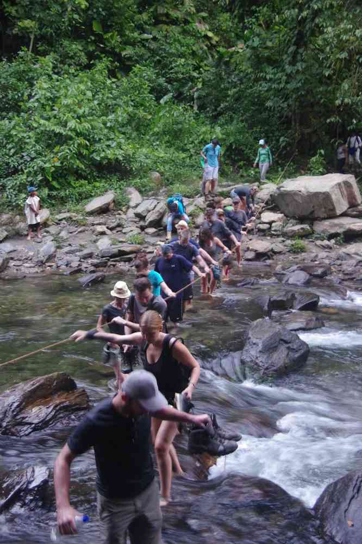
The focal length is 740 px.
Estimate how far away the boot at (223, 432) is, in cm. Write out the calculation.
Opposite edges: (210, 414), (241, 439)
Physical size ≈ 23.7 cm
Size in pixels = √((241 − 210)² + (439 − 414)²) = 40 px
Distance from the camera = focal length × physical size / size in pixels = 740 × 23.7 / 40 = 438.4 cm
